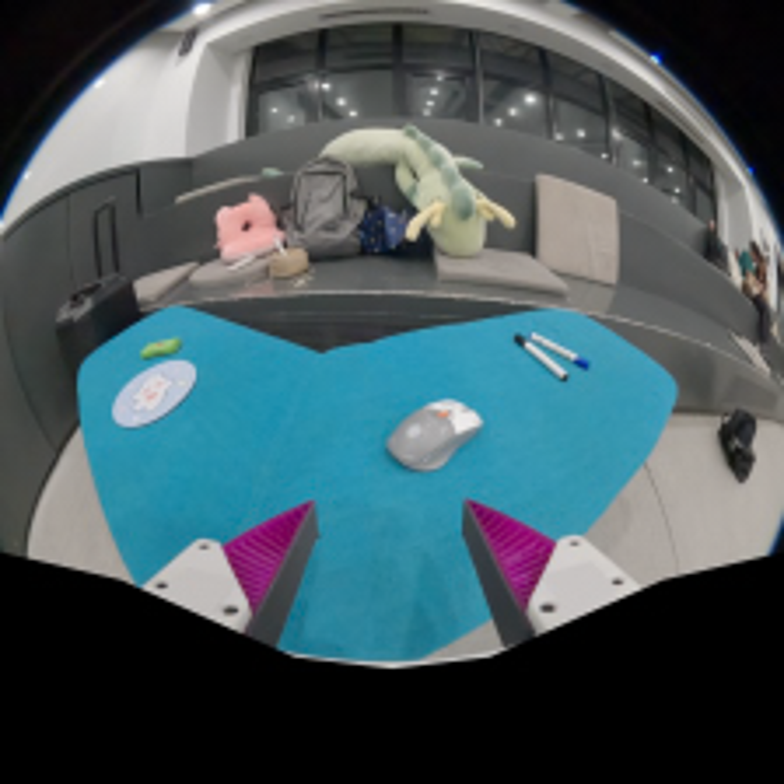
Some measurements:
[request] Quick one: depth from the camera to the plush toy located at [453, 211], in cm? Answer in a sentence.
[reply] Seen from the camera, the plush toy located at [453, 211] lies at a depth of 88.4 centimeters.
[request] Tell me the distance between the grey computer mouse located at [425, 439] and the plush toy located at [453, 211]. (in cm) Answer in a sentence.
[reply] Between the grey computer mouse located at [425, 439] and the plush toy located at [453, 211], the distance is 86.7 centimeters.
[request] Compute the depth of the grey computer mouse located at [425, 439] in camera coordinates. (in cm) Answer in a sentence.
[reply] The depth of the grey computer mouse located at [425, 439] is 33.9 centimeters.
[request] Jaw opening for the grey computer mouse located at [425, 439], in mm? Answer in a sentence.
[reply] Measured across, the grey computer mouse located at [425, 439] comes to 62 millimeters.
